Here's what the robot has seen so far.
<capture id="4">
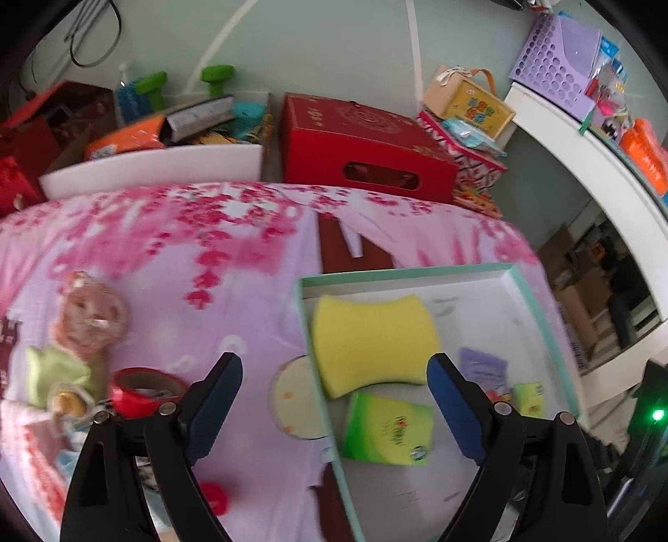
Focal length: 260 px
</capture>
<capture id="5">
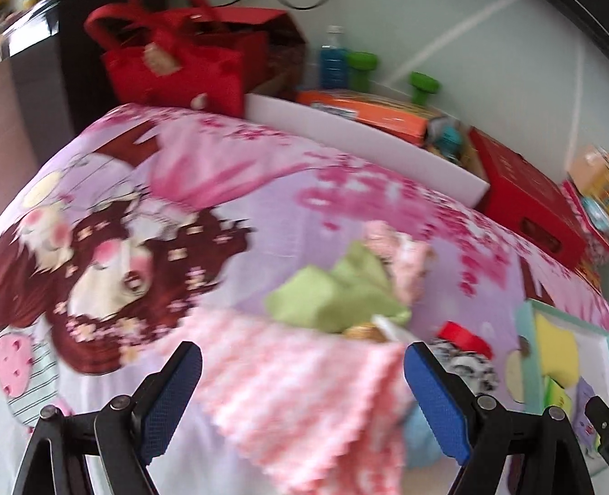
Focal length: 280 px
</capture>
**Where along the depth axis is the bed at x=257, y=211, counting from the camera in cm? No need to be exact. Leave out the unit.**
28

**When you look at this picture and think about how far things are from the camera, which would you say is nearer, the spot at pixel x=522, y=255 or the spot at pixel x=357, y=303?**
spot at pixel x=357, y=303

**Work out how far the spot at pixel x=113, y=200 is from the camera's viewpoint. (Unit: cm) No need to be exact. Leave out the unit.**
25

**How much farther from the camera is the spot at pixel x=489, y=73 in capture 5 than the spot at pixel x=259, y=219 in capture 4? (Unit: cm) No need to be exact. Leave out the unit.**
20

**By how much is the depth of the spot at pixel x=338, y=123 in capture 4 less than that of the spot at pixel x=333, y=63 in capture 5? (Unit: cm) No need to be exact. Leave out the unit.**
15

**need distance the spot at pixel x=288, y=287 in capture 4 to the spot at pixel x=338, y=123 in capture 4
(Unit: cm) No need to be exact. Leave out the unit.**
33

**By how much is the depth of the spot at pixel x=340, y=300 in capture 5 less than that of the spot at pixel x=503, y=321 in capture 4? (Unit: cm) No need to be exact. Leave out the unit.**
6

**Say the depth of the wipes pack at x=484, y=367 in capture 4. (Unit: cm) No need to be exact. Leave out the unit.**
21

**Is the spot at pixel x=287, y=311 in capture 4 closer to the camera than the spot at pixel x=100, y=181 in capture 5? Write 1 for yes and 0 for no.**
1

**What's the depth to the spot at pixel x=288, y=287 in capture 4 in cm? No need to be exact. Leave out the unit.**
23

